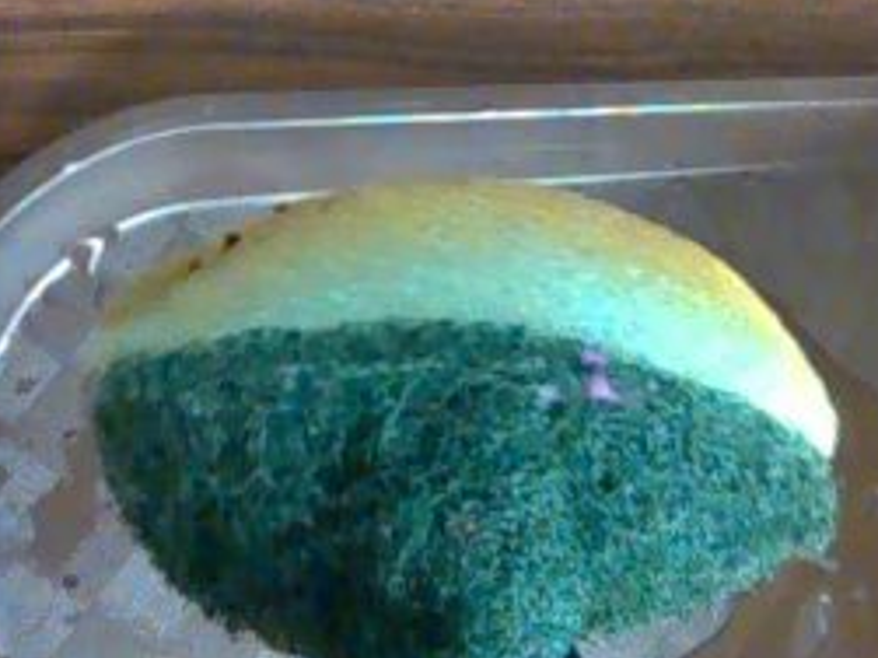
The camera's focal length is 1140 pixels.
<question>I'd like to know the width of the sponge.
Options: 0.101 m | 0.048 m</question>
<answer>0.048 m</answer>
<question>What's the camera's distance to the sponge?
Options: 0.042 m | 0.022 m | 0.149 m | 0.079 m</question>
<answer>0.079 m</answer>
